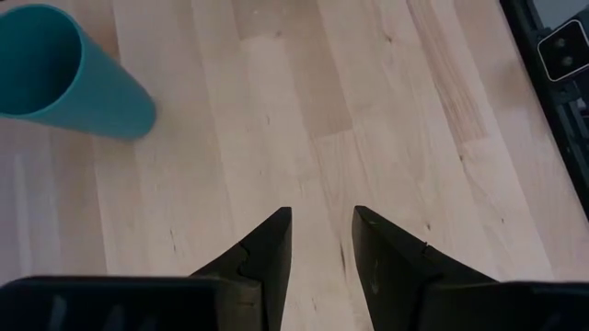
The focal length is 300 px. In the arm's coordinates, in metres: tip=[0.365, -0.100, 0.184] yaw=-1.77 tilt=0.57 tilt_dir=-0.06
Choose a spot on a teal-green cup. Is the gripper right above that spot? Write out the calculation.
Teal-green cup: at (88, 87)
Where the gripper would land: (325, 228)
Offset right in the image ≈ -0.168 m
Offset up in the image ≈ 0.099 m
Image right, in the arm's axes = (cos(yaw), sin(yaw)) = (cos(-1.77), sin(-1.77)) = (-0.198, -0.980)
Image up, in the arm's axes = (-sin(yaw), cos(yaw)) = (0.980, -0.198)
Move = offset right × image right + offset up × image up = -0.168 × (-0.198, -0.980) + 0.099 × (0.980, -0.198) = (0.130, 0.145) m
Goal = tip + move = (0.365, -0.100) + (0.130, 0.145) = (0.495, 0.045) m
Distance to move = √(0.130² + 0.145²) = 0.195 m
Lined up (within 0.02 m)? 0.195 ≥ 0.02, so no
